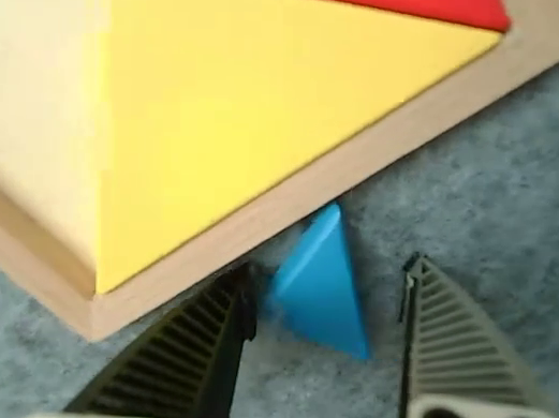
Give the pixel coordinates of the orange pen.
Not in the image
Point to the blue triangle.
(318, 294)
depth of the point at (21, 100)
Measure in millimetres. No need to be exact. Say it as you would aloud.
Ninety-four millimetres
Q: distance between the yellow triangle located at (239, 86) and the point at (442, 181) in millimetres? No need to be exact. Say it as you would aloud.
Fifty millimetres
